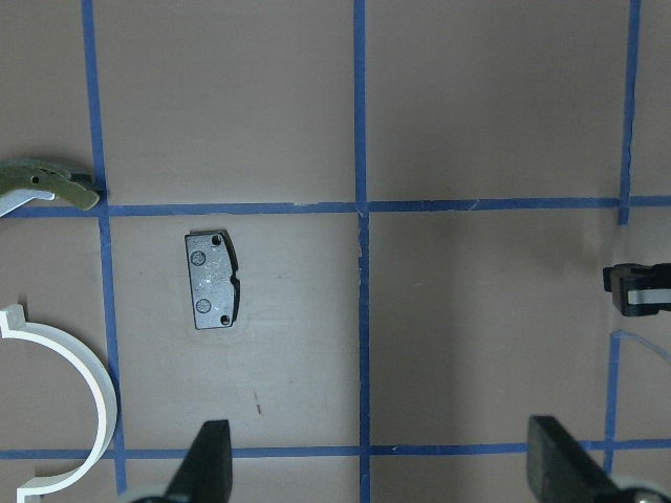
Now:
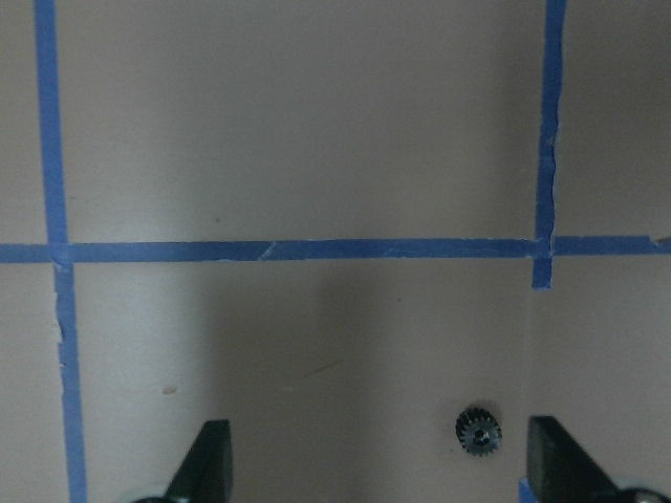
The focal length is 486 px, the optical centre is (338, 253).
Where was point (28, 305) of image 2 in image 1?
[344, 235]
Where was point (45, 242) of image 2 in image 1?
[354, 201]
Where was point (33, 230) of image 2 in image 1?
[348, 194]
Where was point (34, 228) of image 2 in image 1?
[349, 193]
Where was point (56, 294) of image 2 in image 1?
[359, 230]
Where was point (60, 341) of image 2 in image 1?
[360, 255]
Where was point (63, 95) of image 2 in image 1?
[370, 122]
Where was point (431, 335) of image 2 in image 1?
[562, 251]
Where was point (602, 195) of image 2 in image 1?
[656, 173]
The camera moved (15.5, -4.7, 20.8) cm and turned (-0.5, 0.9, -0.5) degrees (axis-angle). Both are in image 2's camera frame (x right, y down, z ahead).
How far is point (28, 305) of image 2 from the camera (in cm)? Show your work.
Same point in image 1: (344, 235)
Lens distortion: small
With the camera's turn undone = (344, 235) rotated by (0.5, -0.9, 0.5) degrees = (337, 231)
Parallax in x = 337 - 28 = 309 px
Pixels from centre = 337 - 338 = -1 px
Depth = (focal length × move right - pixels from centre × move ahead) / parallax = (486 × 15.5 - (-1) × 20.8) / 309 = (7533 - (-20.8)) / 309 = 7553.8 / 309 = 24.4 cm
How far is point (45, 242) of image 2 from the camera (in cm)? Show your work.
Same point in image 1: (354, 201)
Lens distortion: small
With the camera's turn undone = (354, 201) rotated by (0.5, -0.9, 0.5) degrees = (347, 197)
Parallax in x = 347 - 45 = 302 px
Pixels from centre = 347 - 338 = 9 px
Depth = (focal length × move right - pixels from centre × move ahead) / parallax = (486 × 15.5 - 9 × 20.8) / 302 = (7533 - 187.2) / 302 = 7345.8 / 302 = 24.3 cm
